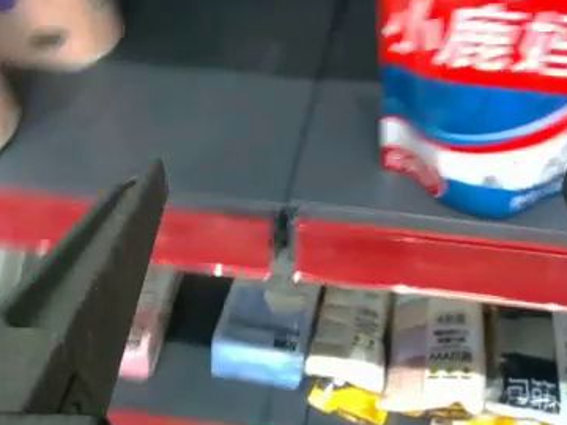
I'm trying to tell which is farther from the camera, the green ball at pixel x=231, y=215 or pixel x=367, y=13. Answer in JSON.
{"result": null}

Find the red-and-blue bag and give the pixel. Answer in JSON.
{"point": [531, 54]}

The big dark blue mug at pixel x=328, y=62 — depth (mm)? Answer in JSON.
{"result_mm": null}

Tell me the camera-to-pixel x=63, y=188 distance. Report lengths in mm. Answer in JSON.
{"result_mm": 325}

